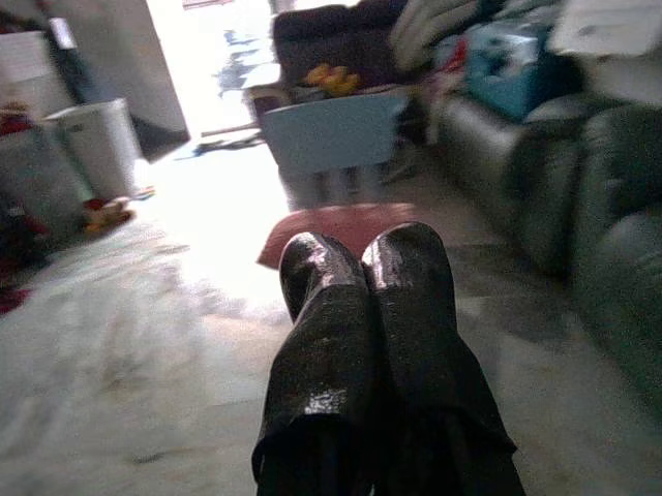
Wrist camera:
The pillow near <337, 223> has a depth from the camera of 39 inches.
The point at <530, 54> sits 43 inches from the camera.
Along the camera's viewing axis, the point at <618, 69> is 35 inches out.
Of the two, the point at <565, 342> and the point at <207, 320>, the one nearest the camera is the point at <565, 342>.
Out of the point at <182, 435> and the point at <234, 300>, closest to the camera is the point at <182, 435>.
Seen from the camera, the point at <610, 26> lies at a depth of 32 inches.
Taking depth into account, the point at <530, 54> and the pillow near <337, 223> are 26 inches apart.
